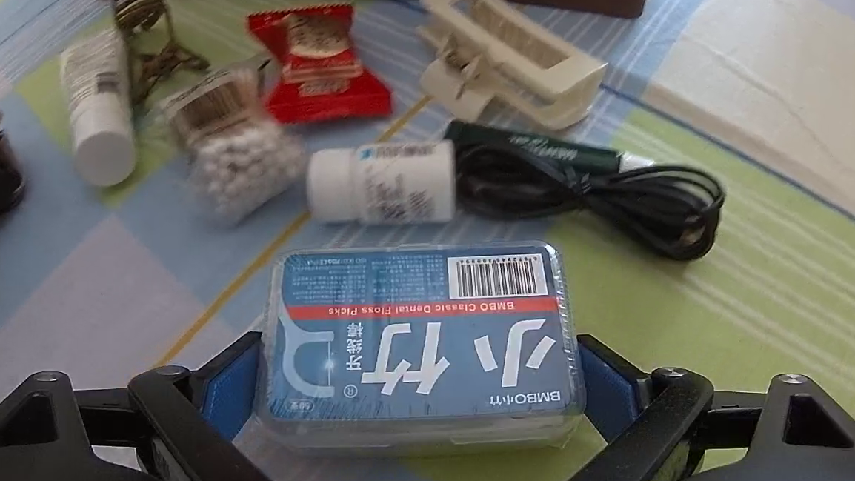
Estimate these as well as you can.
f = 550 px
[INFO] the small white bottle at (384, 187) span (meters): 0.051
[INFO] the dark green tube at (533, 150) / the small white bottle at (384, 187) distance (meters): 0.052
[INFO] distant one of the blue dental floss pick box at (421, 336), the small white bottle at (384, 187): small white bottle
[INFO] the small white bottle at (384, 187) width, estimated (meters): 0.027
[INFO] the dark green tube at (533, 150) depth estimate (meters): 0.181
